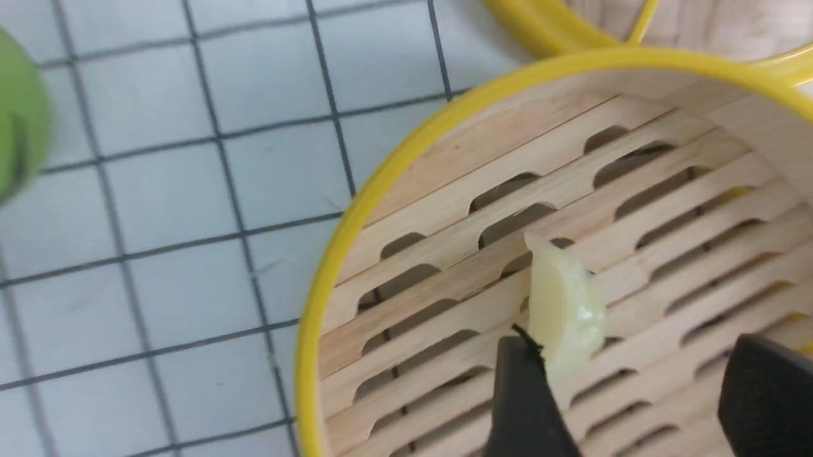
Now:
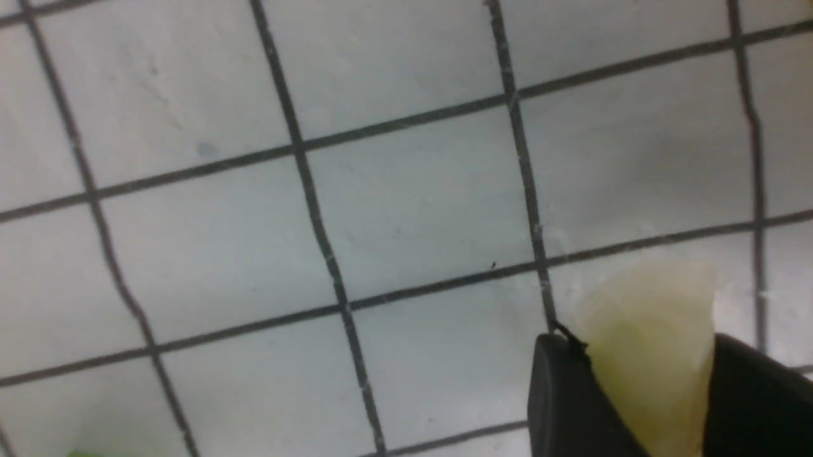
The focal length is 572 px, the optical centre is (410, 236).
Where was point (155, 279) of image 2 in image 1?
out of view
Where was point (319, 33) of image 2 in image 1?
out of view
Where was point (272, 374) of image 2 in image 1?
out of view
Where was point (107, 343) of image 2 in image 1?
out of view
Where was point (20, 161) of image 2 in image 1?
out of view
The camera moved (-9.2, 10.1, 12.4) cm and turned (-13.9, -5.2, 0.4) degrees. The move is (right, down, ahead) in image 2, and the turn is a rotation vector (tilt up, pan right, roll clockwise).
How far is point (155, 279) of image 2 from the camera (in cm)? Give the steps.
In image 1: out of view, so can't triangulate
Estimated depth ~ 13.7 cm
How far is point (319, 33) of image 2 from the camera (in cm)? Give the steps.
In image 1: out of view, so can't triangulate
Estimated depth ~ 12.7 cm
